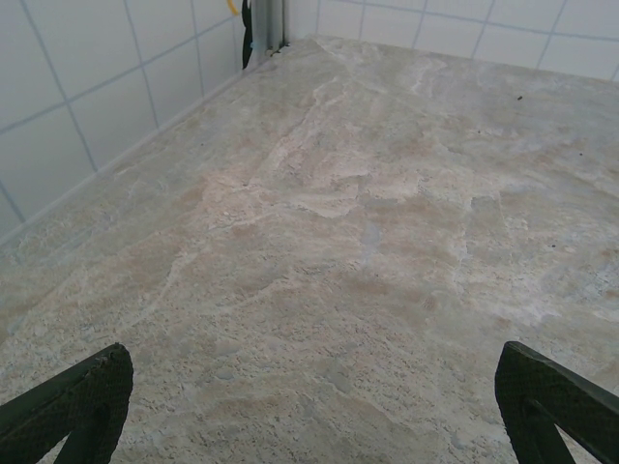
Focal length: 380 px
[INFO] greater camera distance (the surface at (505, 410), the surface at (535, 175)): the surface at (535, 175)
[INFO] the surface at (511, 162) distance to camera: 28 cm
[INFO] estimated depth of the surface at (362, 281): 19 cm
[INFO] closer to viewer the surface at (330, 333) vs the surface at (335, 33): the surface at (330, 333)
[INFO] the surface at (501, 93) z distance from camera: 37 cm
